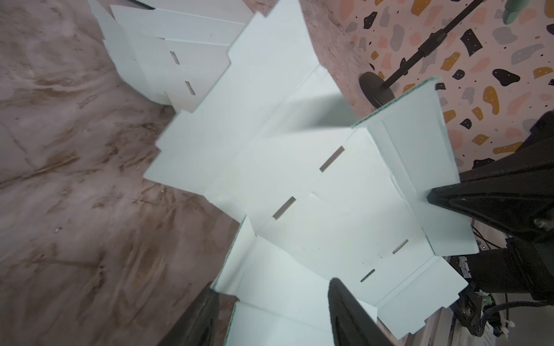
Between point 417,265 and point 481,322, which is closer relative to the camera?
point 417,265

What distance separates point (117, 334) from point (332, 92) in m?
0.198

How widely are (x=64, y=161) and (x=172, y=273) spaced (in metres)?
0.117

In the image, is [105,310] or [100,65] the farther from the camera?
[100,65]

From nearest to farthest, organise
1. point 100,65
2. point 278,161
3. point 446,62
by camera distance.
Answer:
point 278,161, point 100,65, point 446,62

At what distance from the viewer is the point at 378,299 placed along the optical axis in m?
0.224

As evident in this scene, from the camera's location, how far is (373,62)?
2.024 ft

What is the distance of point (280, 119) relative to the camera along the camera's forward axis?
107 mm

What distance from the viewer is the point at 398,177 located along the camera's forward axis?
150mm

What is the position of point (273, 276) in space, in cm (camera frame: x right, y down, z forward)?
(0.0, 6.7, 14.7)

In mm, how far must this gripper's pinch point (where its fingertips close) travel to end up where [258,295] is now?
47

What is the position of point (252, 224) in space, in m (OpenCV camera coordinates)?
(-0.015, 0.028, 0.138)

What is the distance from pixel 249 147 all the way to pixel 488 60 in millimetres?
679

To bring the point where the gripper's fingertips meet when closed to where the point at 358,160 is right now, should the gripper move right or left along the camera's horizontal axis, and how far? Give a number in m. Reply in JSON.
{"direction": "right", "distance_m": 0.060}

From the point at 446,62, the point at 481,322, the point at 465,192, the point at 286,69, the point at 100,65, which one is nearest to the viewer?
the point at 286,69

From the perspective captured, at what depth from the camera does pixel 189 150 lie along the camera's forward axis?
9.6 centimetres

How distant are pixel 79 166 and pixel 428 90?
0.801ft

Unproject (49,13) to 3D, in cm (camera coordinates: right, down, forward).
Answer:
(-21.8, -15.4, 19.1)

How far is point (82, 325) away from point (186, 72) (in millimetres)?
239

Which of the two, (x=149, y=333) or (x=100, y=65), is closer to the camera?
(x=149, y=333)

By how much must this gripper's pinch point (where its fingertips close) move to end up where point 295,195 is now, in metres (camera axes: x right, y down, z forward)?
(0.016, -0.042, 0.041)

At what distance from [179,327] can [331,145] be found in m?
0.113

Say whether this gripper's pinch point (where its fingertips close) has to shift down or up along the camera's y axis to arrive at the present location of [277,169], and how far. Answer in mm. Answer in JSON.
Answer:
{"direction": "up", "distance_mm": 58}

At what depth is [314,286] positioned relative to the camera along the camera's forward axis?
17.7 cm

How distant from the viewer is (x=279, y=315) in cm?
14.3

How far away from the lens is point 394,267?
20.6cm

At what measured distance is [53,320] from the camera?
0.119m
